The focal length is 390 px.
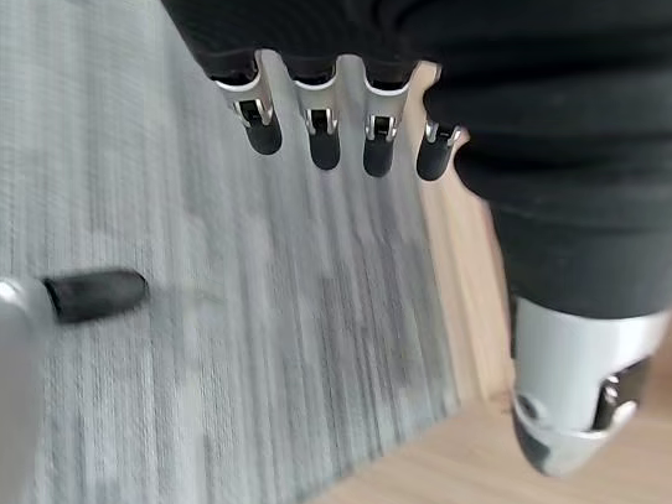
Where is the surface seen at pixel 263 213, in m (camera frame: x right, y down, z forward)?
(-0.113, -0.060, 0.606)

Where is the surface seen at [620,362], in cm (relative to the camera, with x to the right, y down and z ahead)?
(4.5, 1.8, 6.0)

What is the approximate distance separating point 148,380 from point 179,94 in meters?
0.40

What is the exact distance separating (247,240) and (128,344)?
0.21m

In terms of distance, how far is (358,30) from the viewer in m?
0.07

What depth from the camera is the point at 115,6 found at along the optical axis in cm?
56.9

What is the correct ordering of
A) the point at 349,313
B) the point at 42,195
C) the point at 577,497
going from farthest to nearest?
1. the point at 349,313
2. the point at 42,195
3. the point at 577,497

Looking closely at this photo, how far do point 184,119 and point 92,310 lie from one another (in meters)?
0.29

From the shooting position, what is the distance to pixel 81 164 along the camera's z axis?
50.2 centimetres

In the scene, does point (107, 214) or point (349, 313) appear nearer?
point (107, 214)

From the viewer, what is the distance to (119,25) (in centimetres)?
56.5

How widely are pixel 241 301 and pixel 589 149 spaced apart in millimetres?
551

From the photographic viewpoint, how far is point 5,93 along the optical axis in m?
0.48

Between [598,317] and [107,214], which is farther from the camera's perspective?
[107,214]

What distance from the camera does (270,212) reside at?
24.11 inches

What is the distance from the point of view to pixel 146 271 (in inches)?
20.22

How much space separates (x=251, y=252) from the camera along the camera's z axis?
58.4cm

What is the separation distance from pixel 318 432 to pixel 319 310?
184 mm

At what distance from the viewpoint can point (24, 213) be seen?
0.46m

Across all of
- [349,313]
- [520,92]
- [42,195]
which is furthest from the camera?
[349,313]

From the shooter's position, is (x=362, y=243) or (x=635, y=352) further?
(x=362, y=243)

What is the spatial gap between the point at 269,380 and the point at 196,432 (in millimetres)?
113

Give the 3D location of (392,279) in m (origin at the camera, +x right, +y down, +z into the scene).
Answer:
(0.101, 0.049, 0.684)
